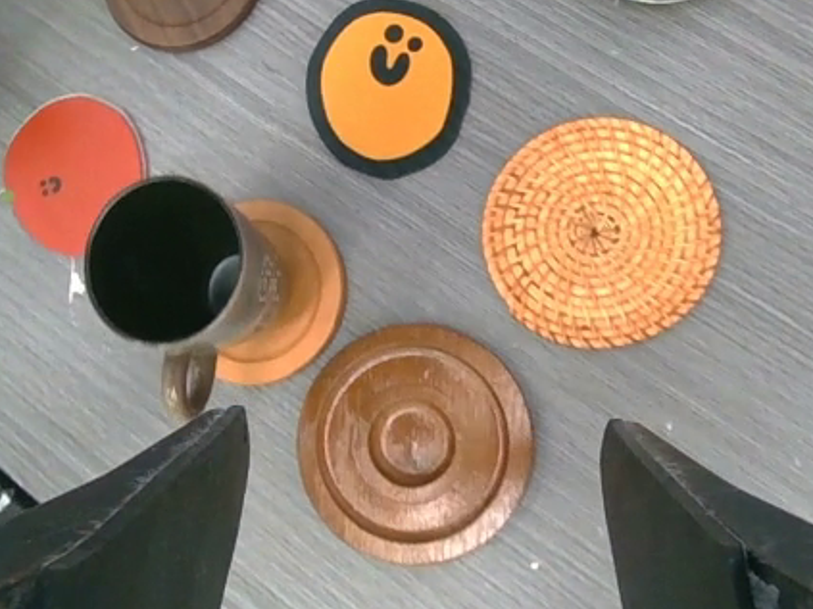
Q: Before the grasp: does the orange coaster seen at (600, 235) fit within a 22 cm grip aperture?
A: Yes
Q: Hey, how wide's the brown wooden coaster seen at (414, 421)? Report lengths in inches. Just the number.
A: 4.3
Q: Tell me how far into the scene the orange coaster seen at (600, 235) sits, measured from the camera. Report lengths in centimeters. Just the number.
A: 37.7
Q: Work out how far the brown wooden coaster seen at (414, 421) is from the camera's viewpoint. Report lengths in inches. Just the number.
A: 15.0
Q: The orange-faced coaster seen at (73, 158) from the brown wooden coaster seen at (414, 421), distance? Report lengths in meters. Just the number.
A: 0.228
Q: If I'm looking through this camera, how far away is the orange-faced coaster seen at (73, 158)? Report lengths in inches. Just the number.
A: 17.0
